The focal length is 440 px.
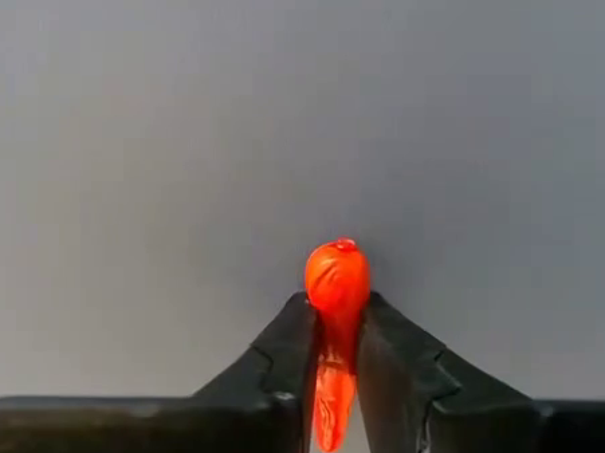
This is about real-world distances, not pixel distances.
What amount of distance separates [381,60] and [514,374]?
0.298 feet

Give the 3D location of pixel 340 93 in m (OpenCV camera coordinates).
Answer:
(0.009, -0.032, 0.104)

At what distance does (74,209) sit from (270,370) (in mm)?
71

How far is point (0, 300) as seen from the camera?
4.31 inches

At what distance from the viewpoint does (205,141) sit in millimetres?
105

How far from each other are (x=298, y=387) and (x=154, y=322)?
0.065 m

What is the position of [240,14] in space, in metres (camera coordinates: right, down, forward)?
(-0.014, -0.049, 0.100)

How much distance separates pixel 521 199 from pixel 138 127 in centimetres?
9.6

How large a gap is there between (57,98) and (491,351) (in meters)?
0.128

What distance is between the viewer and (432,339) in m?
0.076

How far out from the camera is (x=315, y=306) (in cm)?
9.2

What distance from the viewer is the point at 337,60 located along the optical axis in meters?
0.102

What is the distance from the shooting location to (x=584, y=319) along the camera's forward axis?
117 mm

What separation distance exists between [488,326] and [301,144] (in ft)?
0.228

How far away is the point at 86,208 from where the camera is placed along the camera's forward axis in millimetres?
106

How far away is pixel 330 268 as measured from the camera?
0.094 metres

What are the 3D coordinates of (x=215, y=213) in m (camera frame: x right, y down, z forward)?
(-0.022, -0.003, 0.108)

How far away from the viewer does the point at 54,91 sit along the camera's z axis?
10.1 cm
